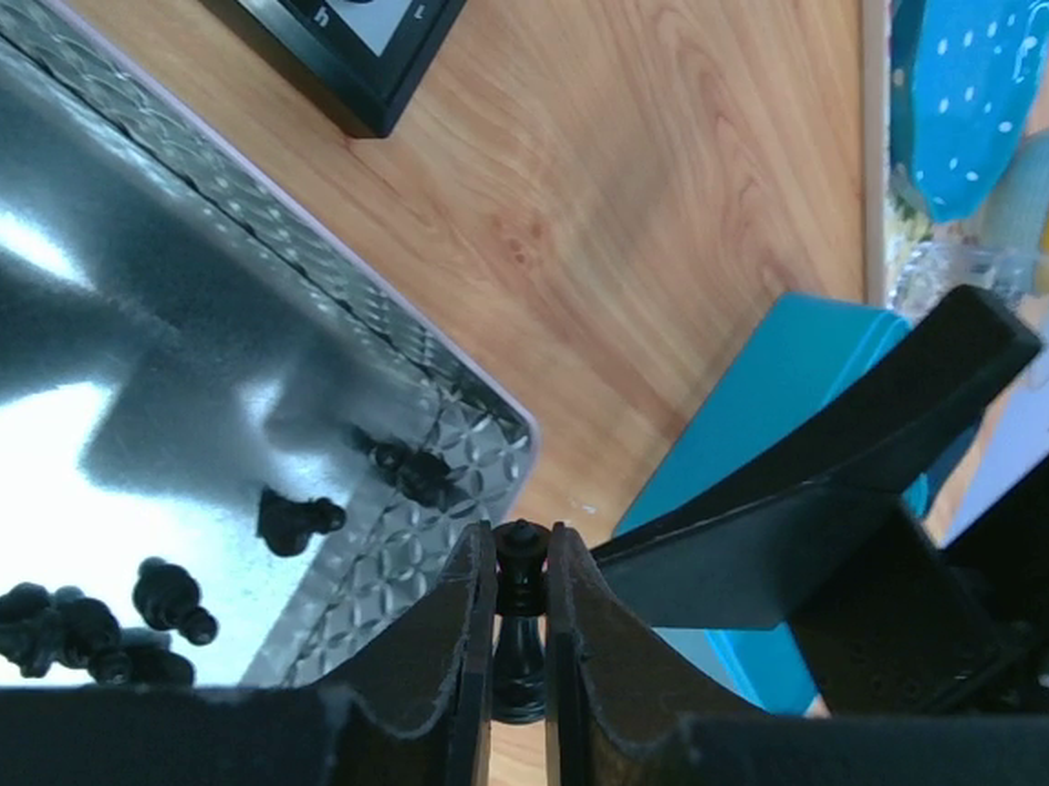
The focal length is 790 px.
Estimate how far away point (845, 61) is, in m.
0.38
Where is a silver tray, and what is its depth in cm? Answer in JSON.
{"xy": [72, 341], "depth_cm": 17.4}
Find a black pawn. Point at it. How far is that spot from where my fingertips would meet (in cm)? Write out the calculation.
Where the fingertips would meet: pixel (521, 538), depth ≈ 14.9 cm
Black pawn: pixel (168, 593), depth ≈ 20.3 cm
Forward = object depth - fingertip depth = 20.3 - 14.9 = 5.4 cm
Right of the fingertips ≈ -9.2 cm
Down from the fingertips ≈ 2.1 cm
Total distance = sqrt(forward^2 + right^2 + down^2) = sqrt(5.4^2 + (-9.2)^2 + 2.1^2) = 10.9 cm
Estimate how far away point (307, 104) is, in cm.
19.8
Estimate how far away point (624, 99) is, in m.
0.28
